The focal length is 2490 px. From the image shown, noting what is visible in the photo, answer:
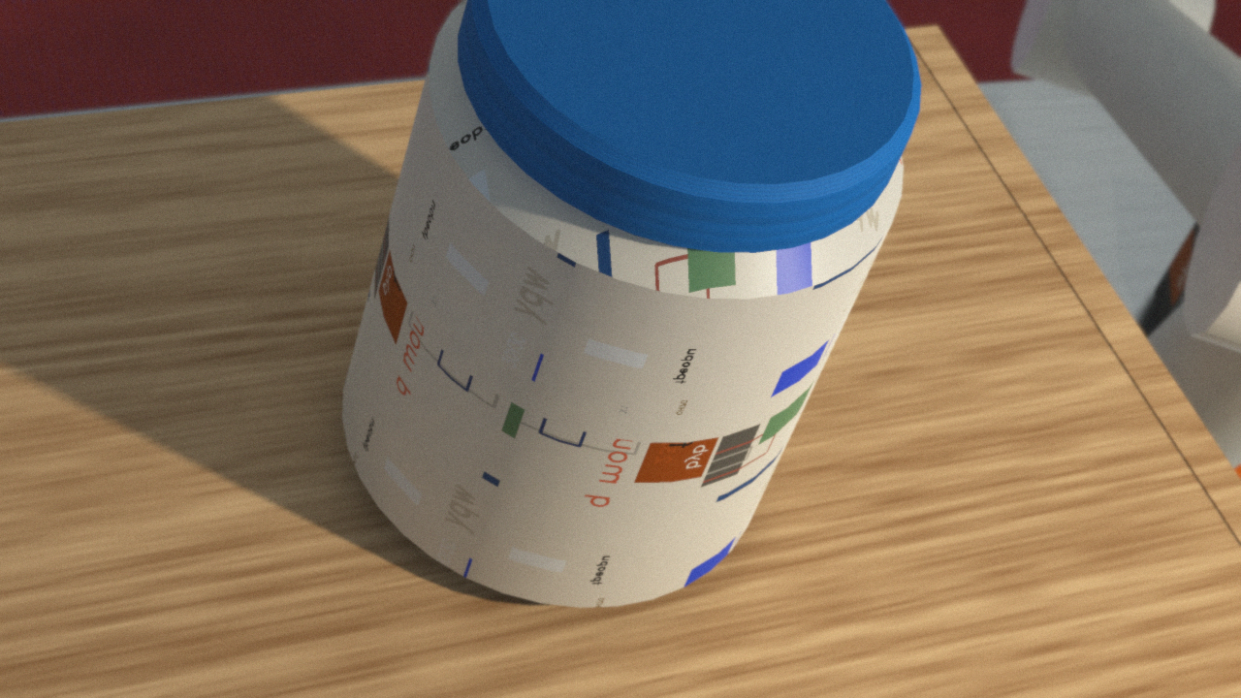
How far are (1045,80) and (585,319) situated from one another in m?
0.80

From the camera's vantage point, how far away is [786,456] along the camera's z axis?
0.48 metres

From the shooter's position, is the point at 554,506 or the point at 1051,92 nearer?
the point at 554,506

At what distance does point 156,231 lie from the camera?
48.3 cm

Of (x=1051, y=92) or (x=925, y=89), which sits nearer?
(x=925, y=89)

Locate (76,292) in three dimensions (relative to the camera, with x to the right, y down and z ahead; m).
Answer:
(-0.102, -0.011, 0.467)

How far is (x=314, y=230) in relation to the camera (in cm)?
49.4

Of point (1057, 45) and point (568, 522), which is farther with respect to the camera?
point (1057, 45)

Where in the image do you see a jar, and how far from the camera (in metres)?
(620, 278), 0.379 metres

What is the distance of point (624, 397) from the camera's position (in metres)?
0.40

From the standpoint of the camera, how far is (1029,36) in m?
1.14

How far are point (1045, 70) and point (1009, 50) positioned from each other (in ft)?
4.26

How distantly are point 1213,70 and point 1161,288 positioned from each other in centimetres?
36.2

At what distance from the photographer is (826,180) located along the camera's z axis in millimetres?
377

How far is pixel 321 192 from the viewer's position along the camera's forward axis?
0.50 m

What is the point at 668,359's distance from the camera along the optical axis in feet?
1.28

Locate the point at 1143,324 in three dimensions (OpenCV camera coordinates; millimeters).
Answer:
(259, -12, 1230)

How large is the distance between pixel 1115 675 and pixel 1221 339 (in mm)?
255
